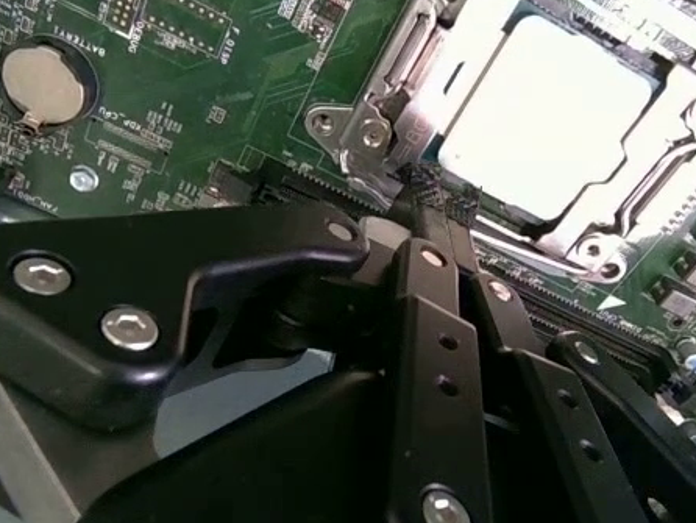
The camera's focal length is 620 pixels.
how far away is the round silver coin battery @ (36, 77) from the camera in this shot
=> 155 millimeters
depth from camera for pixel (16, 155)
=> 174 millimeters
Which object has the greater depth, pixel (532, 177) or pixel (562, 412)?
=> Pixel (532, 177)
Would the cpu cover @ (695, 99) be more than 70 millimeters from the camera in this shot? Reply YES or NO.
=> YES
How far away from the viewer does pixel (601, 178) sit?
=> 158 millimeters
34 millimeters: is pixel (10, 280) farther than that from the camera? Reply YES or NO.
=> YES
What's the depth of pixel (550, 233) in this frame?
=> 167 millimeters
